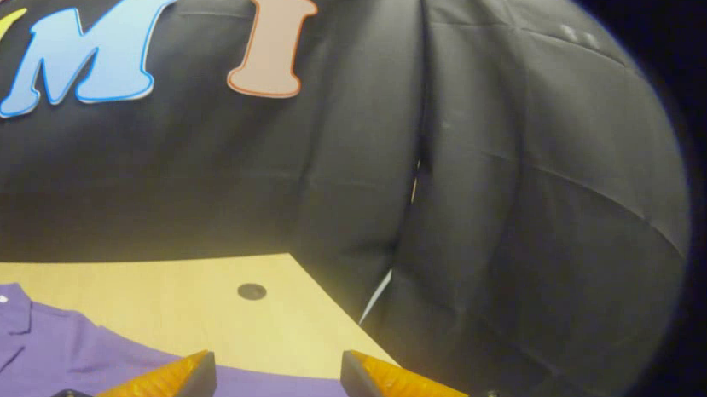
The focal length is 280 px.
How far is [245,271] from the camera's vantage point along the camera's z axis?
0.43 m

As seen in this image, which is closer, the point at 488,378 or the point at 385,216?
the point at 488,378

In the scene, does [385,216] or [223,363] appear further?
[385,216]

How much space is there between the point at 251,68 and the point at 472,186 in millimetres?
538

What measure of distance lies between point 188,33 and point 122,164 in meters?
0.34

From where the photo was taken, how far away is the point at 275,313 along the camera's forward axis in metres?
0.34

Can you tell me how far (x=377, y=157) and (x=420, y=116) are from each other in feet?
0.55

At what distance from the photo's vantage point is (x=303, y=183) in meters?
0.66

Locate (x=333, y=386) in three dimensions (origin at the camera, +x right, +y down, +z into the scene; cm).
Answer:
(-0.8, 22.8, 23.3)

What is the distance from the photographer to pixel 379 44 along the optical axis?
0.60m

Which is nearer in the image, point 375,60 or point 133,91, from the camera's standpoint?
point 133,91

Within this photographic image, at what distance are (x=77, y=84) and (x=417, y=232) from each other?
32.07 inches

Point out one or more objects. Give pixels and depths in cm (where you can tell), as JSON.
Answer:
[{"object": "light wooden table", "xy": [181, 294], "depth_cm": 32.2}, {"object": "purple collared button-front shirt", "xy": [19, 349]}]

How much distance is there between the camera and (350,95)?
0.61 metres

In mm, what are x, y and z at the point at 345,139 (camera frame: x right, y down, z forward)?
(-13, -155, 623)

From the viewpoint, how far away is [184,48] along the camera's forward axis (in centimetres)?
40.0

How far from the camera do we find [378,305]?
0.67 meters

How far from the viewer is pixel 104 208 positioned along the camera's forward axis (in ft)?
1.28
